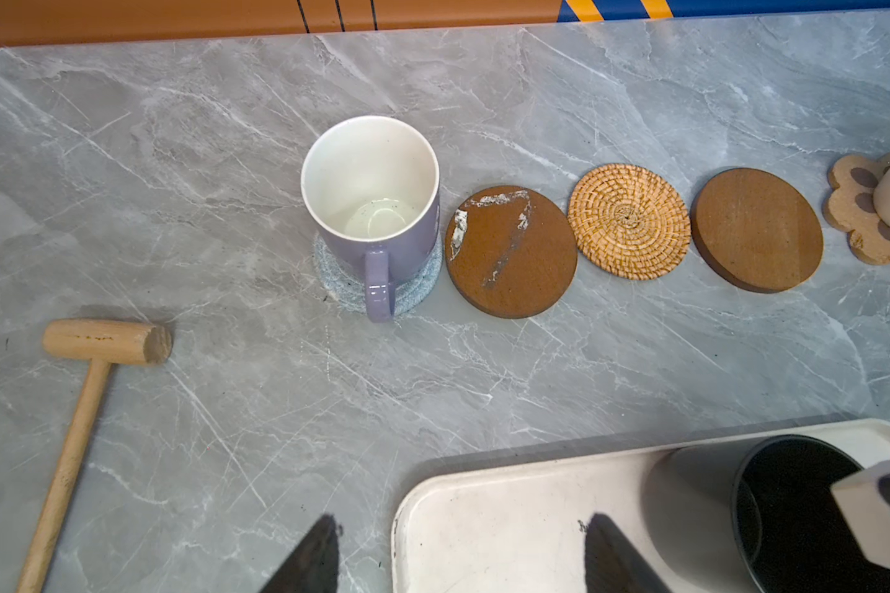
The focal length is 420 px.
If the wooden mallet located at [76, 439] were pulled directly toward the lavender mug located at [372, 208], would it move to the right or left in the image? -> Right.
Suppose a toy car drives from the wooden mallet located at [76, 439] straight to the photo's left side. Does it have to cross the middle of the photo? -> No.
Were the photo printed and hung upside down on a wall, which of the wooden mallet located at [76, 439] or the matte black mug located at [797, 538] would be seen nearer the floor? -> The wooden mallet.
